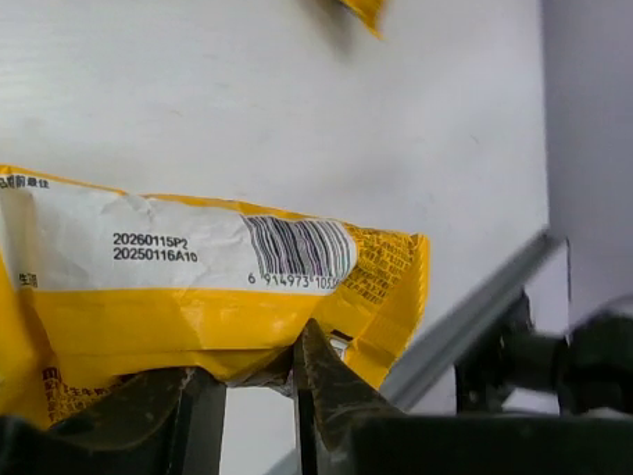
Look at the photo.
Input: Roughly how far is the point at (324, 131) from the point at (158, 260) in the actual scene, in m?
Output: 0.249
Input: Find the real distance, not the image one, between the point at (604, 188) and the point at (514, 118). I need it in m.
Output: 0.218
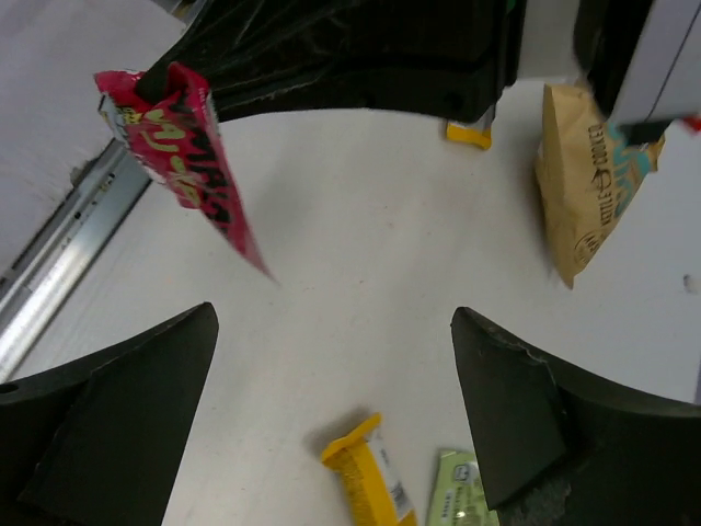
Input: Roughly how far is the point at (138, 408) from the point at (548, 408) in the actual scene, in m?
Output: 0.086
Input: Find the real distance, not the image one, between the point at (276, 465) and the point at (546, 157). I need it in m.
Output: 0.385
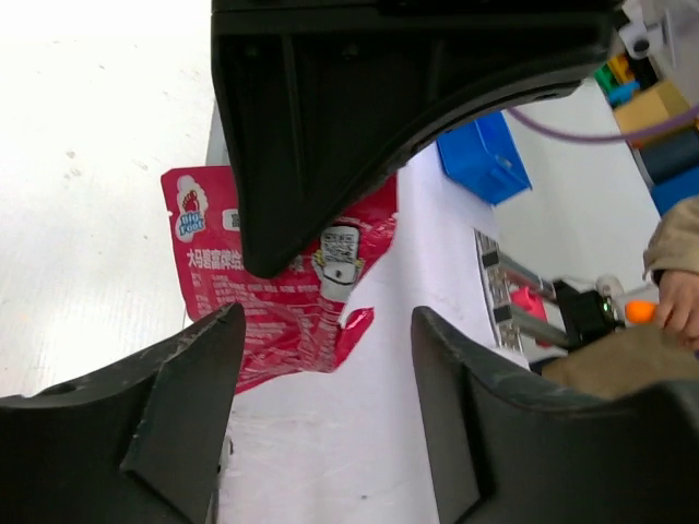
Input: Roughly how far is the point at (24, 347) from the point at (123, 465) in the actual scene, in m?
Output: 0.249
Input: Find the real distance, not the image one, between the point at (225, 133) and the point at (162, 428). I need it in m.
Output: 0.088
